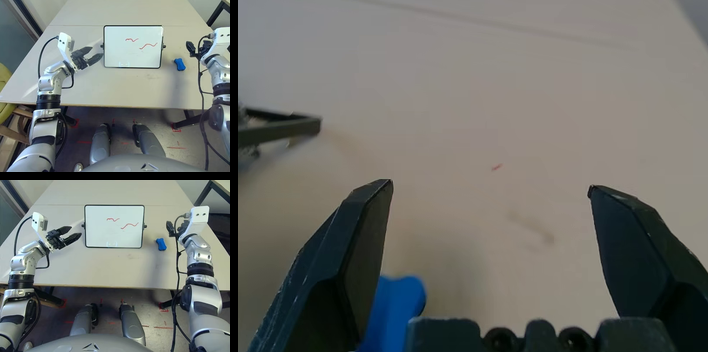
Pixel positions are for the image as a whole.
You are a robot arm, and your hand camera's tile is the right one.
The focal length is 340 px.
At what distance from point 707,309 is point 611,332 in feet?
0.084

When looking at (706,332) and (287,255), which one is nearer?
(706,332)

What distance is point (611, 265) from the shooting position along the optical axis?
0.105 metres

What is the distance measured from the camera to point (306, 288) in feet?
0.244

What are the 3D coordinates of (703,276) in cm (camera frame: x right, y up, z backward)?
(5.1, -2.2, -7.6)

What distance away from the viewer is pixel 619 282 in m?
0.098

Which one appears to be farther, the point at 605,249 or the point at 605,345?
the point at 605,249

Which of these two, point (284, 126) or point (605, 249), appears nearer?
point (605, 249)

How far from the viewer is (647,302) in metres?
0.084

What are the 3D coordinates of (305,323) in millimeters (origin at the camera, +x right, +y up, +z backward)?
(-35, -31, -70)

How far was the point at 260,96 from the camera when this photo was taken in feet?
0.769

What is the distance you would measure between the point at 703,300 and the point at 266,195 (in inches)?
8.03

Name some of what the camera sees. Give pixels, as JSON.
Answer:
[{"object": "eraser", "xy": [397, 300]}]

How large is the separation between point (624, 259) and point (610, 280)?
0.037ft

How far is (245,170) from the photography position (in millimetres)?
200

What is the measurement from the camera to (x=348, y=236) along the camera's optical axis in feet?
0.287

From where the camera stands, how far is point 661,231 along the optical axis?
0.289 feet

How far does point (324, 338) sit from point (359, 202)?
3.6 centimetres
